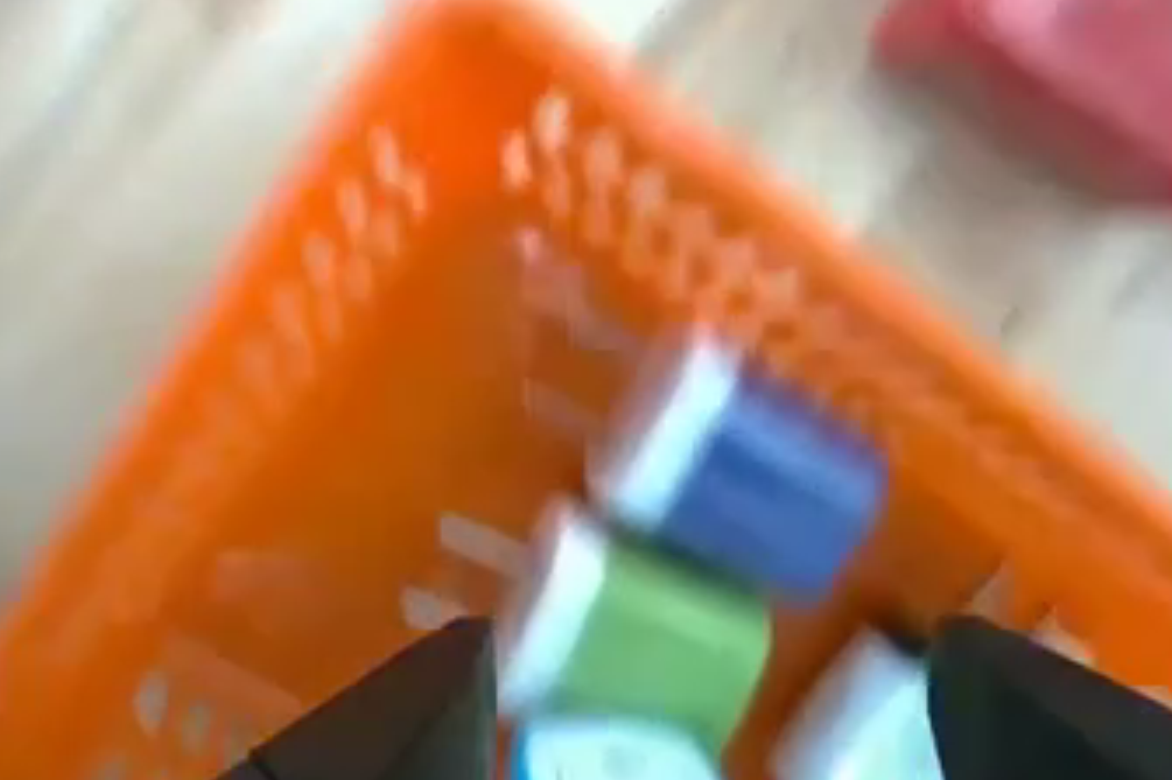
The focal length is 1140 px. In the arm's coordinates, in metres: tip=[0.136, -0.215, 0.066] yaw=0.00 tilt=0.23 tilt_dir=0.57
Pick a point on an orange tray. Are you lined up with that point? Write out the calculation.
Orange tray: at (512, 225)
Where the gripper would land: (634, 533)
Offset right in the image ≈ -0.012 m
Offset up in the image ≈ 0.039 m
Image right, in the arm's axes = (cos(yaw), sin(yaw)) = (cos(0.00), sin(0.00)) = (1.000, 0.000)
Image up, in the arm's axes = (-sin(yaw), cos(yaw)) = (0.000, 1.000)
Move = offset right · image right + offset up · image up = -0.012 · (1.000, 0.000) + 0.039 · (0.000, 1.000) = (-0.012, 0.039) m
Goal = tip + move = (0.136, -0.215) + (-0.012, 0.039) = (0.124, -0.176) m
Distance to move = √((-0.012)² + 0.039²) = 0.041 m
Lined up (within 0.02 m)? 0.041 ≥ 0.02, so no
